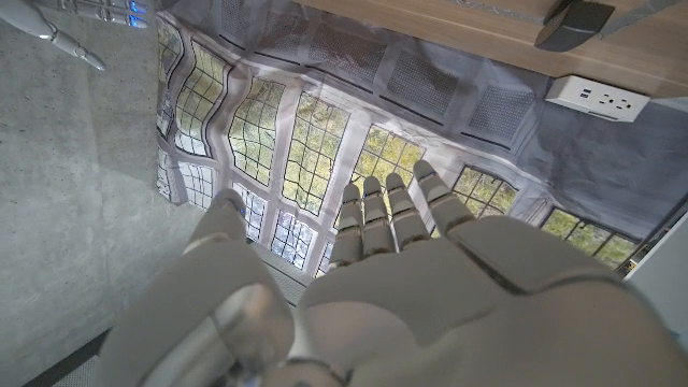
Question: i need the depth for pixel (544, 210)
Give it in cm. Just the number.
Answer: 57.9

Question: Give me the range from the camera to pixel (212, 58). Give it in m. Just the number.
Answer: 0.833

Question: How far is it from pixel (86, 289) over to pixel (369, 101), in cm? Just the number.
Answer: 144.5

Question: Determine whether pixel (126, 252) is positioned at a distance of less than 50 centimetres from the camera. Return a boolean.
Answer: False

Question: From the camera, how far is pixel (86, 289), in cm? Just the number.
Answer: 108.8

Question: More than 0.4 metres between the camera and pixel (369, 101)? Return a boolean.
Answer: True

